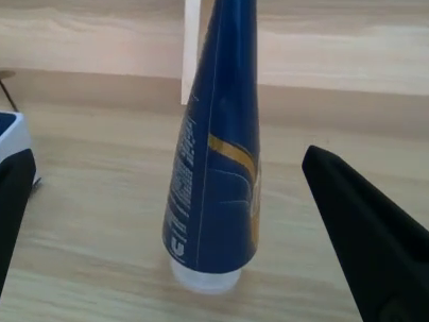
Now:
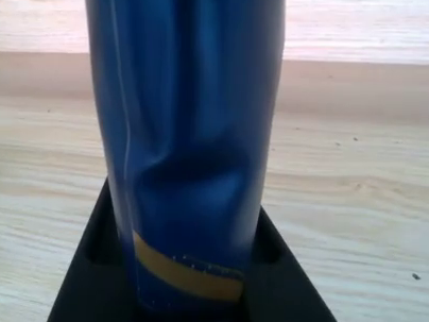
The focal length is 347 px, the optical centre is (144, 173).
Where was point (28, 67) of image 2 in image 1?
[69, 83]
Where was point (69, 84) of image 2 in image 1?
[104, 97]
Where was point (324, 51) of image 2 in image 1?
[302, 79]
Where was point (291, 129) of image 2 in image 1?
[271, 132]
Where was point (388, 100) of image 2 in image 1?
[344, 115]
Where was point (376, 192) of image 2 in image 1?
hidden
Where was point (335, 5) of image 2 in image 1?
[309, 45]
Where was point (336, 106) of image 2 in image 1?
[305, 118]
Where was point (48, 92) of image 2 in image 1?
[88, 102]
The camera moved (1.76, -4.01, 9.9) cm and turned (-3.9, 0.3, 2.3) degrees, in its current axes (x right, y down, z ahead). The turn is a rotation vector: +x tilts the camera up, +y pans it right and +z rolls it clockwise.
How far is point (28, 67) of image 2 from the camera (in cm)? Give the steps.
Same point in image 1: (69, 83)
Lens distortion: small
Without the rotation = (69, 83) rotated by (3.9, -0.3, -2.3) degrees = (61, 60)
Disparity in x = 61 - 28 = 33 px
Pixels from centre = 61 - 144 = -83 px
Depth = (focal length · move right - pixels from centre · move ahead) / disparity = (347 · 1.76 - (-83) · 9.9) / 33 = (610.72 - (-821.7)) / 33 = 1432.42 / 33 = 43.4 cm
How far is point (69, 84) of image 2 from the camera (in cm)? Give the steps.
Same point in image 1: (104, 97)
Lens distortion: small
Without the rotation = (104, 97) rotated by (3.9, -0.3, -2.3) degrees = (98, 74)
Disparity in x = 98 - 69 = 29 px
Pixels from centre = 98 - 144 = -46 px
Depth = (focal length · move right - pixels from centre · move ahead) / disparity = (347 · 1.76 - (-46) · 9.9) / 29 = (610.72 - (-455.4)) / 29 = 1066.12 / 29 = 36.8 cm
